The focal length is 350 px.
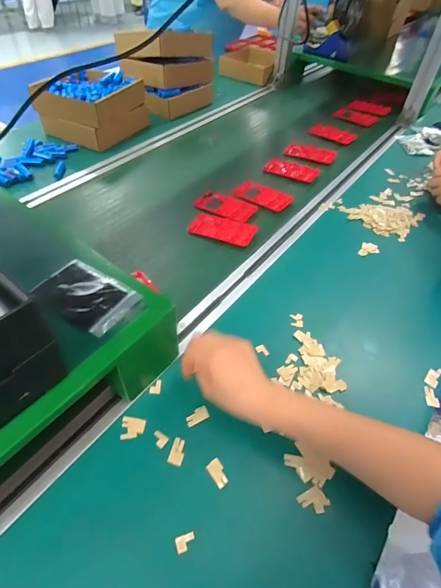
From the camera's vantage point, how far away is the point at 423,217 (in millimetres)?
717

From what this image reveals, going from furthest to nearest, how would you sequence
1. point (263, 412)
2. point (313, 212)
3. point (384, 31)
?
point (384, 31), point (313, 212), point (263, 412)

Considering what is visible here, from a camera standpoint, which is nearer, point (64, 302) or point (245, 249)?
point (64, 302)

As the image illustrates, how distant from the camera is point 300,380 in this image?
0.468m

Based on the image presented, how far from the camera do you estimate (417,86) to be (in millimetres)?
964

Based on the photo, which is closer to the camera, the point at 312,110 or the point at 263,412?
the point at 263,412

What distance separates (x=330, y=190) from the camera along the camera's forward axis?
0.767 meters

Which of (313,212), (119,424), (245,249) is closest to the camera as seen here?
(119,424)

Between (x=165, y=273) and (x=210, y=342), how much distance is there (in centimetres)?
24.2

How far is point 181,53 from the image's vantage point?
3.045 feet

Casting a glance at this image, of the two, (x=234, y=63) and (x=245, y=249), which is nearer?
(x=245, y=249)

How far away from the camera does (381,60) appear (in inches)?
54.57

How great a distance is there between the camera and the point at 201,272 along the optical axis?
614mm

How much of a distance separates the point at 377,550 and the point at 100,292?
393mm

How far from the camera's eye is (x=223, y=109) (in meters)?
1.032

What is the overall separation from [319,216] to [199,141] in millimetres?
387

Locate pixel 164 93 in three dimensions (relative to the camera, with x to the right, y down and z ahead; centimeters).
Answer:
(-14.8, -53.2, 93.4)

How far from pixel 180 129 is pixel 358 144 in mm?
470

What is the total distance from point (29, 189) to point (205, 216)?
38.5 cm

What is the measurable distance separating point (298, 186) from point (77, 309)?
57.6cm

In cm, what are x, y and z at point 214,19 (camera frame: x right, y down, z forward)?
(-2.2, -102.7, 132.0)

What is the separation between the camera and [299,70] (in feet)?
4.069

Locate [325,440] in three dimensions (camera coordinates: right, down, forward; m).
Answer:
(0.107, 0.149, 0.360)
